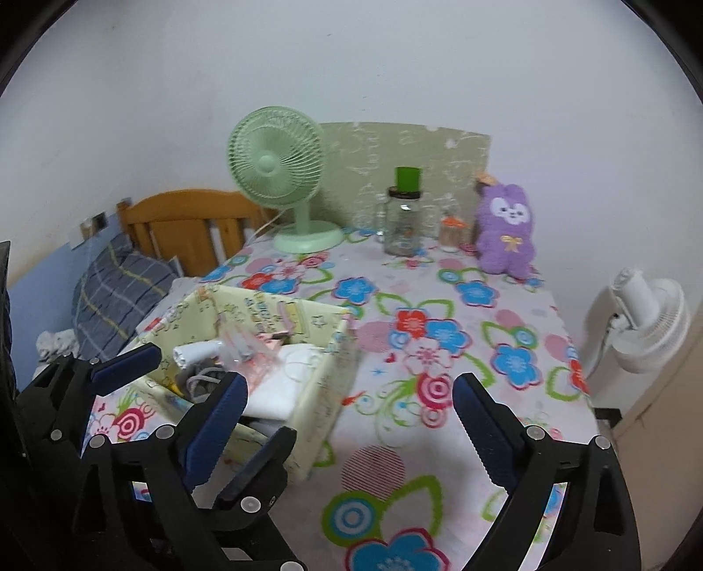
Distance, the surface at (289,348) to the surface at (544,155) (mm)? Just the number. 675
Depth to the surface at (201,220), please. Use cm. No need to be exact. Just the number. 82
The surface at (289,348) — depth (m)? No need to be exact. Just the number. 0.26
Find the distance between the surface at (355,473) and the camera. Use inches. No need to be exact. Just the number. 8
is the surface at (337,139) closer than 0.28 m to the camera nope
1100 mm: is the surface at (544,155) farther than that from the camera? nope
